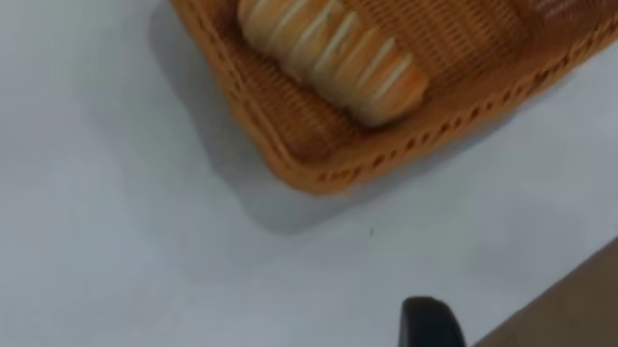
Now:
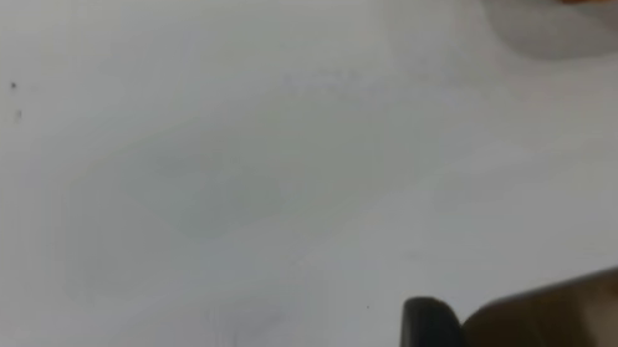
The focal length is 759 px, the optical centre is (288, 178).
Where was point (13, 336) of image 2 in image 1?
out of view
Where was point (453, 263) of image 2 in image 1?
out of view
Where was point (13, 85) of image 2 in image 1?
out of view
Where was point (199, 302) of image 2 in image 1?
out of view
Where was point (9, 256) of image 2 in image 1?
out of view
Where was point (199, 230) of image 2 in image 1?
out of view
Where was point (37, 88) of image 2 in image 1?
out of view
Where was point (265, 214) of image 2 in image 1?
out of view
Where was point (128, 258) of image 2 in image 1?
out of view
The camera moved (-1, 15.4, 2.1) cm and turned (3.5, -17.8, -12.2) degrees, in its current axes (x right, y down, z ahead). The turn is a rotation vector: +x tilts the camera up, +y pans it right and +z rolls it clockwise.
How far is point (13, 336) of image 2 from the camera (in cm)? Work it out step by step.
Same point in image 1: out of view, so can't triangulate
Depth by eye ≈ 38.0 cm
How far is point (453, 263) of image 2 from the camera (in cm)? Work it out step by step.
Same point in image 1: out of view, so can't triangulate
Depth by eye ≈ 38.8 cm
